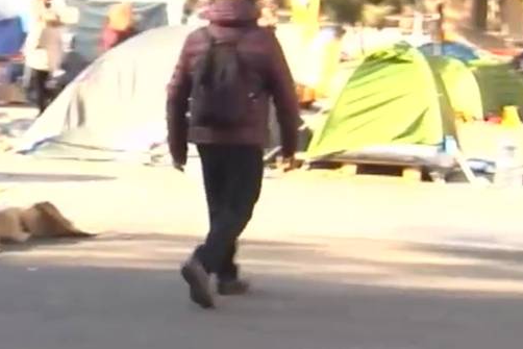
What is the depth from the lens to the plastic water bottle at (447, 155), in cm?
1513.3
